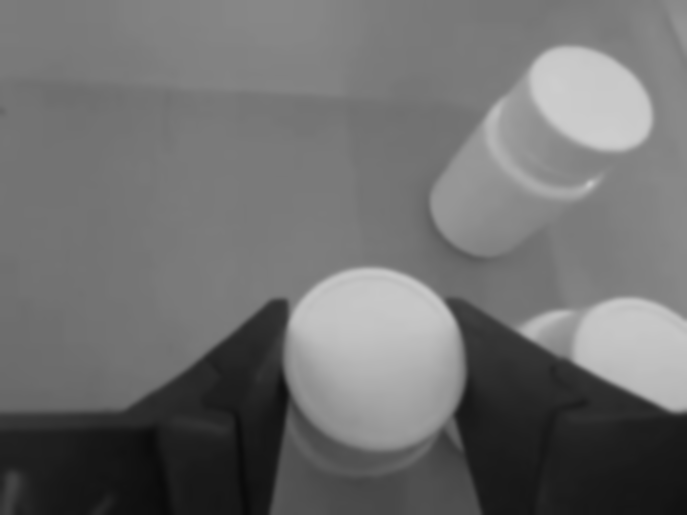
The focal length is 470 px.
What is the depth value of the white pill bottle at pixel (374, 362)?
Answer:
8.7 cm
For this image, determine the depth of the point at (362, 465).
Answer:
8.9 cm
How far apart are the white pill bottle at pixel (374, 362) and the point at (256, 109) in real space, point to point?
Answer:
13.4 cm
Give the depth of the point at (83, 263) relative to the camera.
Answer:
15.0 cm
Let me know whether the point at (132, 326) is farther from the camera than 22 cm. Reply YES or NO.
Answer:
NO
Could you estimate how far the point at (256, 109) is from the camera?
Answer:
18.8 cm
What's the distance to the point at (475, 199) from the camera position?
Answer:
15.9 cm
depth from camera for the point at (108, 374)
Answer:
13.9 cm
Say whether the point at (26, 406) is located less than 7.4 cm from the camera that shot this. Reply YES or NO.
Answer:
NO
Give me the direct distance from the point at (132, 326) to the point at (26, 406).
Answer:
3.7 cm
